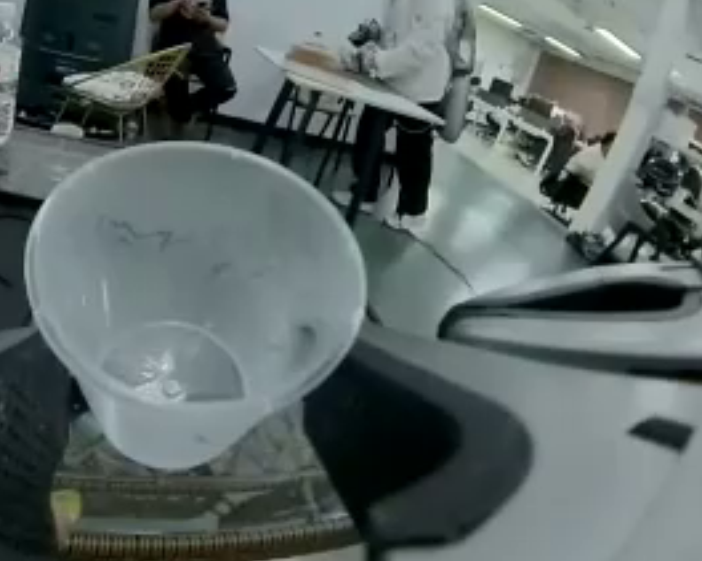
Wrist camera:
What's the range from the camera to the spot at (530,11)? Use cm. Just the number.
525
Work out how far the spot at (214,198) is from the camera's viewpoint. Use cm. Just the number.
9
Let me know the depth of the spot at (184,227). Use cm. Just the number.
10
in the picture how much farther away the spot at (421,248) is than the spot at (394,307)
Use cm. Just the number.
56
Depth of the spot at (166,1) from the viewer? Use cm. Just the number.
177
How much distance lies between the spot at (394,307) and the spot at (184,227), point to point? Use cm. Just the number.
184
